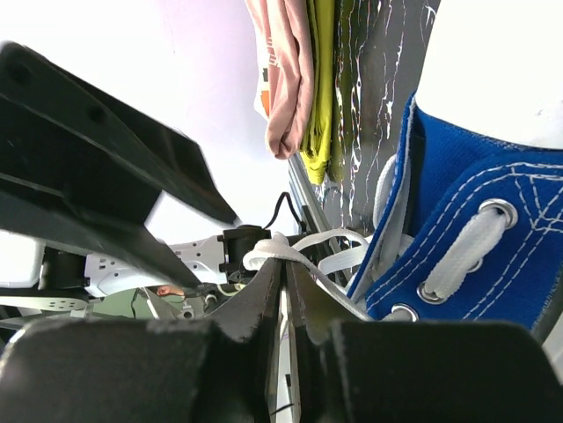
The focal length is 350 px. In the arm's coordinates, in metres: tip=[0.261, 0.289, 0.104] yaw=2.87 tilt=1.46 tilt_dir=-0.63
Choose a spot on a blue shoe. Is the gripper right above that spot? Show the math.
Blue shoe: pixel (466, 247)
Going straight down, the gripper lands at: (383, 251)
Gap right in the image ≈ 0.049 m
Gap up in the image ≈ 0.036 m
Image right, in the arm's axes = (cos(yaw), sin(yaw)) = (cos(2.87), sin(2.87)) = (-0.963, 0.268)
Image up, in the arm's axes = (-sin(yaw), cos(yaw)) = (-0.268, -0.963)
Move = gap right × image right + gap up × image up = 0.049 × (-0.963, 0.268) + 0.036 × (-0.268, -0.963) = (-0.057, -0.022) m
Target = tip + move = (0.261, 0.289) + (-0.057, -0.022) = (0.204, 0.267) m
Distance to move = √((-0.057)² + (-0.022)²) = 0.061 m
Lined up (within 0.02 m)? 0.061 ≥ 0.02, so no
